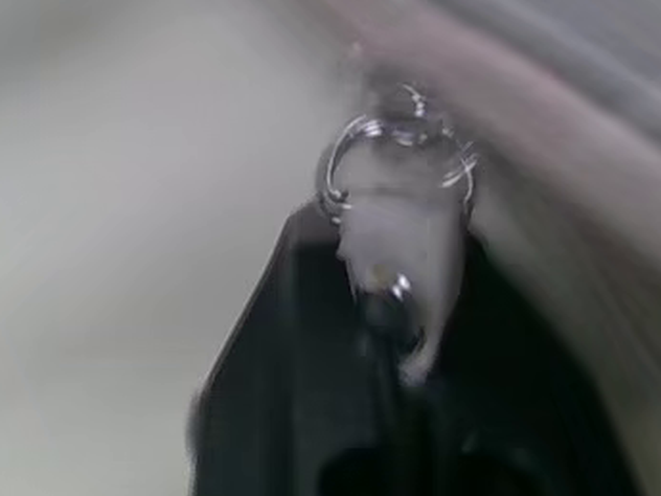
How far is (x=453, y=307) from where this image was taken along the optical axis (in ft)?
0.226

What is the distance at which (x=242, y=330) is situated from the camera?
2.67 inches

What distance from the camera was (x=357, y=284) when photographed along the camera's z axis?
0.069 meters

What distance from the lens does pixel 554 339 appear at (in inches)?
2.73

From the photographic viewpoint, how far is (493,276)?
0.238 ft

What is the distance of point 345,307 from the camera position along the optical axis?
0.067m
